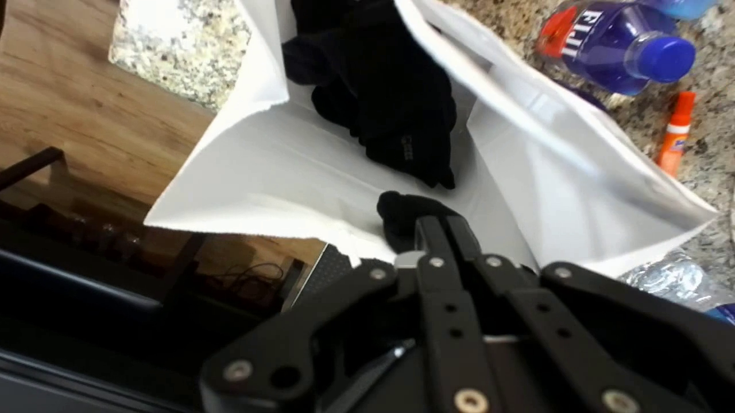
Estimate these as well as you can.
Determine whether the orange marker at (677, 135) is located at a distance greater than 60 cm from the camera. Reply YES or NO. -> NO.
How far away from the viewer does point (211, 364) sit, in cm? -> 8.6 cm.
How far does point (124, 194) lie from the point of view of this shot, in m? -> 1.498 m.
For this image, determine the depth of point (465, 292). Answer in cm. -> 10.5 cm.
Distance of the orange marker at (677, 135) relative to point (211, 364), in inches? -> 16.8 in.
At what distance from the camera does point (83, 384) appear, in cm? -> 90.3 cm.
